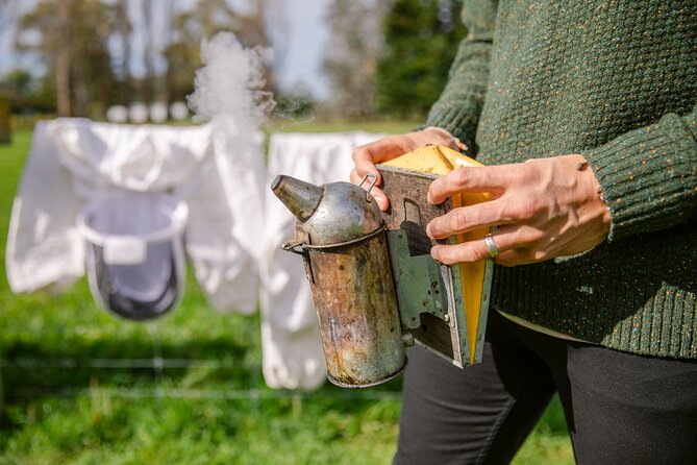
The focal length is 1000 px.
<question>Along the viewing direction, how far away is the bee smoker @ 383,277 (metres)? Format: JSON</question>
<answer>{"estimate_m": 1.037}</answer>
<question>how far is the metal smoker canister @ 348,279 from the bee smoker @ 383,277 in real life
(Unit: metres) Format: JSON</question>
<answer>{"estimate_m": 0.041}</answer>
<question>Can you measure the point at 567,32 to the point at 376,349 (metres)? Format: JSON</question>
<answer>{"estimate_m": 0.393}</answer>
<question>How far is the metal smoker canister @ 348,279 from me, looking through this camera (metres)? Format: JSON</question>
<answer>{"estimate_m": 1.019}</answer>
<question>Compute the depth of the point at 644,17 in camera coordinates. (Unit: metres) Format: JSON</question>
<answer>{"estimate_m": 1.021}</answer>
<question>What is the distance between the camera and the point at 567,32 (metres)? Format: JSON</question>
<answer>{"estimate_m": 1.064}</answer>
<question>Checking: how far is the point at 610,0 from my camera right now (metres)? Format: JSON</question>
<answer>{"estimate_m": 1.034}</answer>
